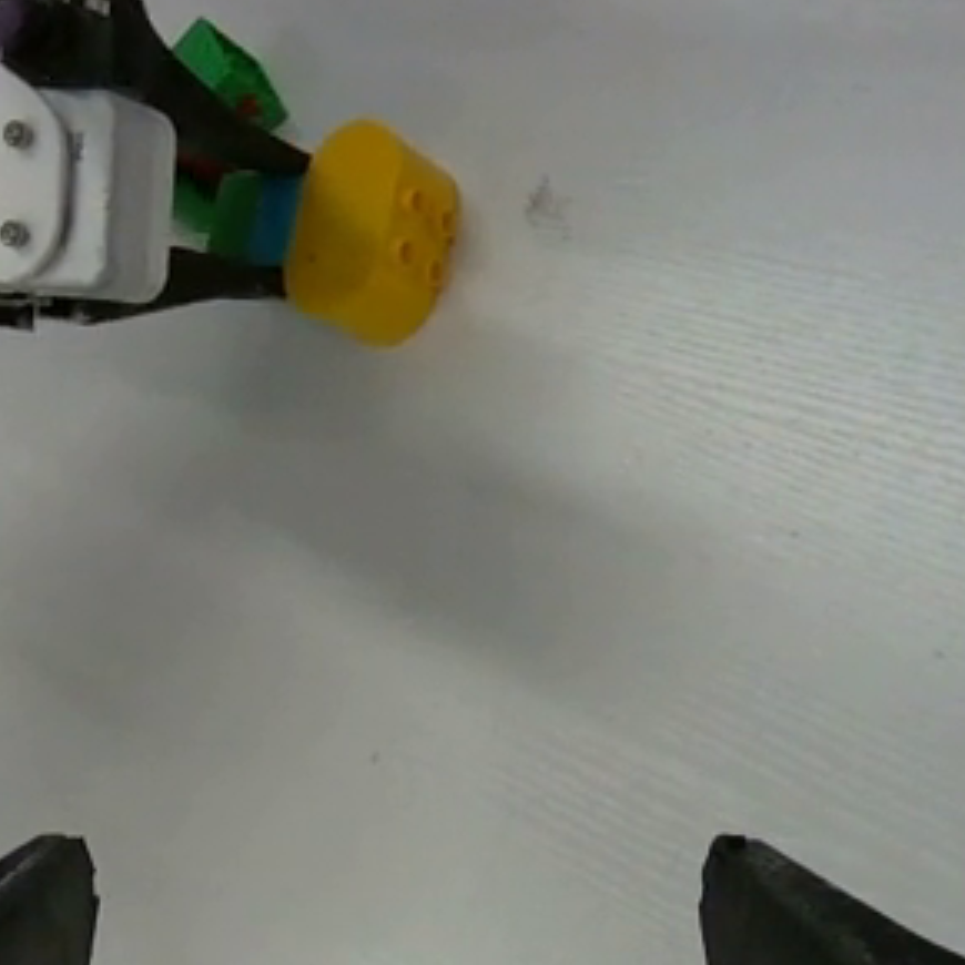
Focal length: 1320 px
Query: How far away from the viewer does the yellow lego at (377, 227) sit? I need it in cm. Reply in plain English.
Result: The yellow lego at (377, 227) is at a depth of 40.1 cm.
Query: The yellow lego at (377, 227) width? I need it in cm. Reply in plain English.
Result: Width-wise, the yellow lego at (377, 227) comes in at 5.1 cm.
